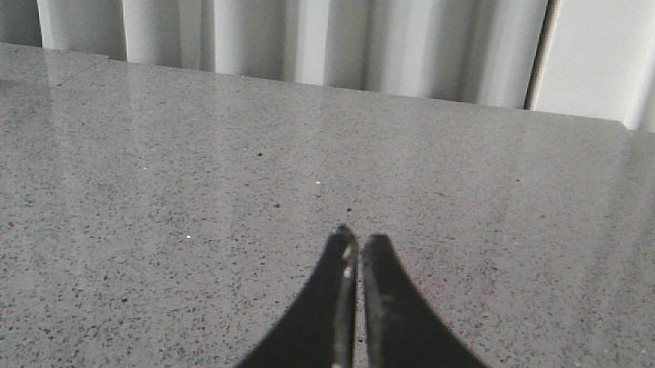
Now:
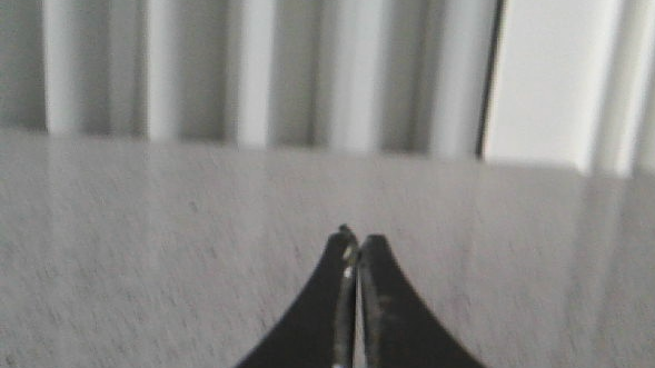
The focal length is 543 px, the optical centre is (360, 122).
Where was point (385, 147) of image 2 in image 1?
[435, 96]
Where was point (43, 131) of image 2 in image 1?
[124, 63]
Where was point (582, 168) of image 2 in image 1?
[628, 121]
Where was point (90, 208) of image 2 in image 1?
[171, 149]
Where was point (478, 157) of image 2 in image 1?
[525, 112]
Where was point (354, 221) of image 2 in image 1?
[398, 177]
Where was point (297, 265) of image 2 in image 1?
[348, 222]
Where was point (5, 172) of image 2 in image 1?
[94, 105]
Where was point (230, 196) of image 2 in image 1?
[290, 142]
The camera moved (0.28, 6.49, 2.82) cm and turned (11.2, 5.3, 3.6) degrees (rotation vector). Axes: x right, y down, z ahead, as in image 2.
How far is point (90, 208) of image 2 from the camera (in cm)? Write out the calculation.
Same point in image 1: (171, 149)
Lens distortion: small
Without the rotation = (171, 149) rotated by (-11.2, -5.3, -3.6) degrees = (111, 276)
Parallax in y = 276 − 208 = 68 px
Pixels from centre = 276 − 122 = 154 px
Depth = (focal length × move down − pixels from centre × move ahead) / parallax = (543 × 6.49 − 154 × 2.82) / 68 = (3524.07 − 434.28) / 68 = 3089.79 / 68 = 45.4 cm
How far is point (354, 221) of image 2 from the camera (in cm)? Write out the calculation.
Same point in image 1: (398, 177)
Lens distortion: small
Without the rotation = (398, 177) rotated by (-11.2, -5.3, -3.6) degrees = (355, 287)
Parallax in y = 287 − 221 = 66 px
Pixels from centre = 287 − 122 = 165 px
Depth = (focal length × move down − pixels from centre × move ahead) / parallax = (543 × 6.49 − 165 × 2.82) / 66 = (3524.07 − 465.3) / 66 = 3058.77 / 66 = 46.3 cm
